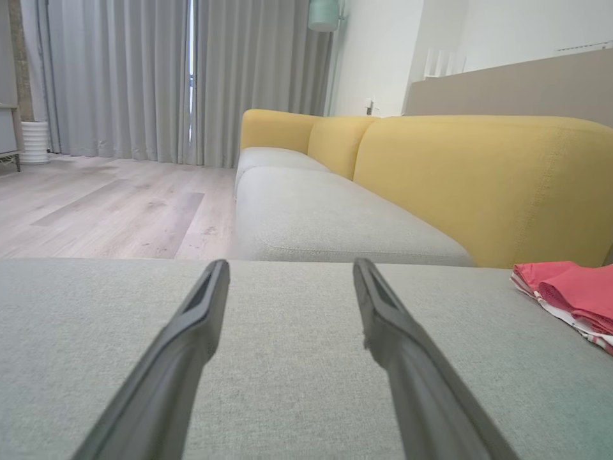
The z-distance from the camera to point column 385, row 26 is 2199 millimetres.
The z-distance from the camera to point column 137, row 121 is 3305 millimetres.
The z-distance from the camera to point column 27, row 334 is 252 millimetres.
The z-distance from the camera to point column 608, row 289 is 396 millimetres.
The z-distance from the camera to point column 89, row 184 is 2193 millimetres.
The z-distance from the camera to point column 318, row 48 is 3440 millimetres.
